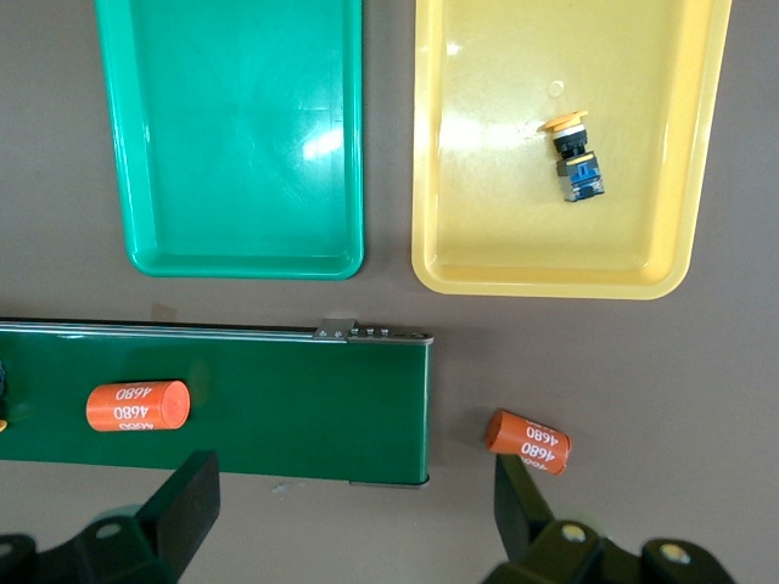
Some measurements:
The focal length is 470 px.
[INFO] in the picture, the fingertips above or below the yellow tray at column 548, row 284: below
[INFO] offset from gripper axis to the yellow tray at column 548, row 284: right 167 millimetres / up 34 millimetres
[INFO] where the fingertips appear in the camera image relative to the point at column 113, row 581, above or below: above
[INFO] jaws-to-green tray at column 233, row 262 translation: left 156 millimetres / up 54 millimetres / forward 347 millimetres
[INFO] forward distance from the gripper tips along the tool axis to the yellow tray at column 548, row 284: 305 millimetres
